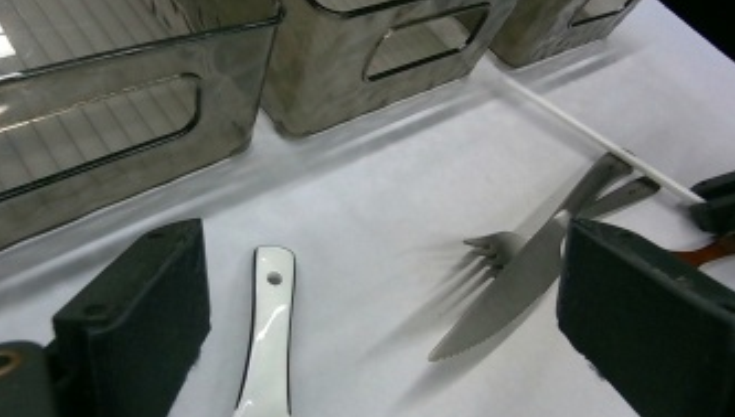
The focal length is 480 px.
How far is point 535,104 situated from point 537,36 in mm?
44

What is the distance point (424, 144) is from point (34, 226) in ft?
0.620

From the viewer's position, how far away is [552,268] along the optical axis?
23.0cm

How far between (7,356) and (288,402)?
0.116 meters

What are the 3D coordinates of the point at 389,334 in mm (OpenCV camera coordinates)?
(9, 53, 201)

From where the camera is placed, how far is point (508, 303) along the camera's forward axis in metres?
0.204

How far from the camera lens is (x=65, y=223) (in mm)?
177

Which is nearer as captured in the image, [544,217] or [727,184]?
[544,217]

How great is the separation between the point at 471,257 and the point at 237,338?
0.392ft

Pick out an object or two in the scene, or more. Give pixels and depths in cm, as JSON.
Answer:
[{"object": "white ceramic spoon", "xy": [265, 356], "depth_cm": 16.8}]

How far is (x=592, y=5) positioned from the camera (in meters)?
0.325

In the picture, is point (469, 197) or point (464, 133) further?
point (464, 133)

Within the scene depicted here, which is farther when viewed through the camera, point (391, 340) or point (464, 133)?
point (464, 133)

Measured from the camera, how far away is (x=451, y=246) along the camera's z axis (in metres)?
0.238

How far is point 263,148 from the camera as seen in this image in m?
0.231

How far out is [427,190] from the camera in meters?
0.252

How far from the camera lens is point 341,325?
196mm

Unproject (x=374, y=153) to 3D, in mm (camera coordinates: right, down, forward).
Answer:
(3, -29, 254)
